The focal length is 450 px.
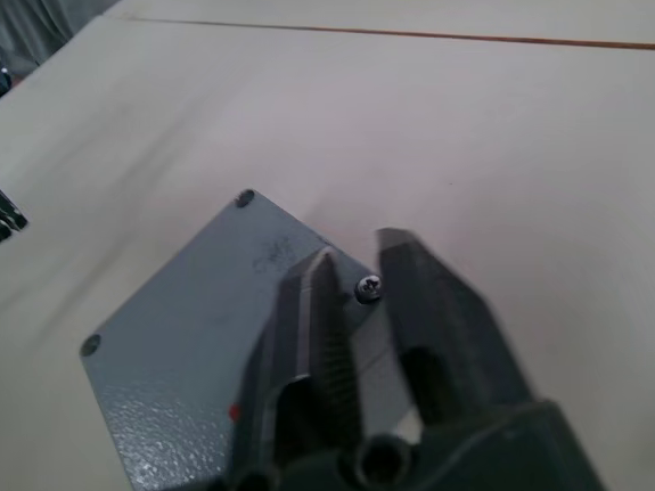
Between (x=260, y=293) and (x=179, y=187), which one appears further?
(x=179, y=187)

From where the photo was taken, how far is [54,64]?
0.49 m

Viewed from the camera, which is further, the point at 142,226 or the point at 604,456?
the point at 142,226

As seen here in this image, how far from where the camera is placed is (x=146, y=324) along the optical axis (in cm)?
12.7

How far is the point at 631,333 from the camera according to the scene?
0.13m

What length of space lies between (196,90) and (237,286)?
0.753 feet

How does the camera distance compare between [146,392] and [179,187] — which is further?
[179,187]

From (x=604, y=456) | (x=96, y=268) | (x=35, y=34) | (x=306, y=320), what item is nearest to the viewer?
(x=306, y=320)

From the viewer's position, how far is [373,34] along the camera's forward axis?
27.6cm

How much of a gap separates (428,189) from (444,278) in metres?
0.11

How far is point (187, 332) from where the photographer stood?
121mm

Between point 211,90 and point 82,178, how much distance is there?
0.360ft

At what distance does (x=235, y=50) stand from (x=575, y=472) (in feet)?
1.07

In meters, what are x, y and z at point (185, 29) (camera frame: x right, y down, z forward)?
(-0.126, -0.191, 0.390)

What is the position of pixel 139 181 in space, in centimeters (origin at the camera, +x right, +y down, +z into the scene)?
(-11.7, -4.0, 27.9)

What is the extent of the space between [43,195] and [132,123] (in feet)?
0.27

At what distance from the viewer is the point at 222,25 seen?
0.36 m

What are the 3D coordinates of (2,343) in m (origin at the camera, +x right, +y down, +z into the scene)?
(-0.174, 0.052, 0.239)

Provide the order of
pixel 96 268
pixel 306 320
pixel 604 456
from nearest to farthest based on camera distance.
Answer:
pixel 306 320, pixel 604 456, pixel 96 268

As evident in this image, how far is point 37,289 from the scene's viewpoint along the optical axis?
255mm

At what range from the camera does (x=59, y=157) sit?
0.34m

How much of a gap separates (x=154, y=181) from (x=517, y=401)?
25.2cm

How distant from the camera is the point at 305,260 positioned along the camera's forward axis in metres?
0.10
